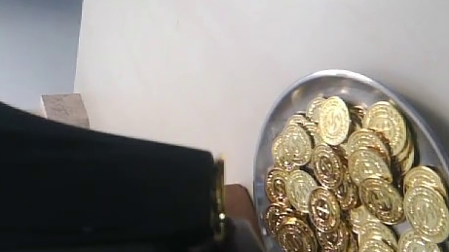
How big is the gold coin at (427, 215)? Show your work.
True size ≈ 3.3 cm
Edge pixels: (416, 186), (438, 241)
Size in the image = √((438 - 416)² + (241 - 186)²) = 59 px
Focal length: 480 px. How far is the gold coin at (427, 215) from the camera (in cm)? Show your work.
Distance from the camera = focal length × true size / size in the image = 480 × 3.3 / 59 = 26.8 cm
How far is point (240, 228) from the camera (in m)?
0.112
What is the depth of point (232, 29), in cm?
46.7
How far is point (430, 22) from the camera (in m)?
0.278
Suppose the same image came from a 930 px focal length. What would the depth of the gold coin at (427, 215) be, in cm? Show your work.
Distance from the camera = focal length × true size / size in the image = 930 × 3.3 / 59 = 52.0 cm
